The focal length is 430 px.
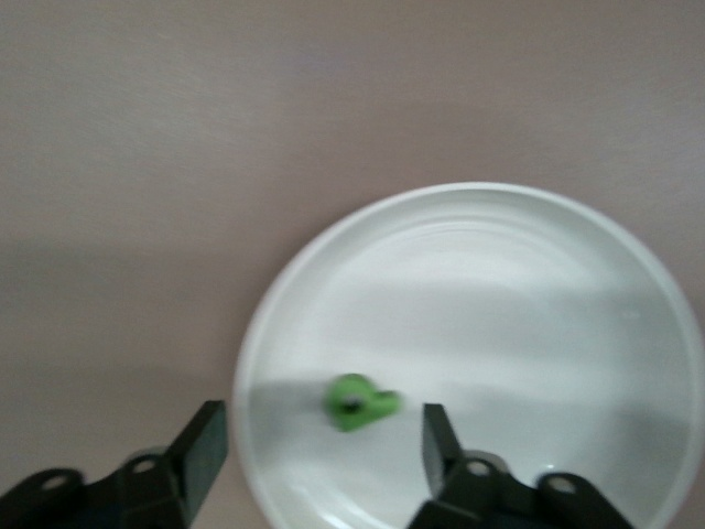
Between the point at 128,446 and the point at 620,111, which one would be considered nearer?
the point at 620,111

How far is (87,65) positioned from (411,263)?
173 millimetres

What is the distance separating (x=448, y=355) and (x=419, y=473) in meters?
0.06

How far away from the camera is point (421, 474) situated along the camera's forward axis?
20.7cm

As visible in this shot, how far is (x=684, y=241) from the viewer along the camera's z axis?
19.5 cm

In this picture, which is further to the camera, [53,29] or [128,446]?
[128,446]

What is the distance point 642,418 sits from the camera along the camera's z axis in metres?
0.19

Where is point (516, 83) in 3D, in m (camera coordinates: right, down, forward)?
(0.072, -0.082, 0.189)

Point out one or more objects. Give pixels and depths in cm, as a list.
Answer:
- plate (496,320): 19.7 cm

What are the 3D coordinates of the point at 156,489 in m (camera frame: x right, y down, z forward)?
(-0.048, 0.054, 0.103)

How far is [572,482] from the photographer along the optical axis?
0.10 m

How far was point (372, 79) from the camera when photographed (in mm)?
190

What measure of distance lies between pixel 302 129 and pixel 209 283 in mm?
84

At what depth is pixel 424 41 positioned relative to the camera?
0.616 ft

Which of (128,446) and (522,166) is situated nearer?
(522,166)

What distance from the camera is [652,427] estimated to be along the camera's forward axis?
0.625ft

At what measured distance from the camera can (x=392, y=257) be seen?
0.19 m

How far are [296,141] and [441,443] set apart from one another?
5.49 inches
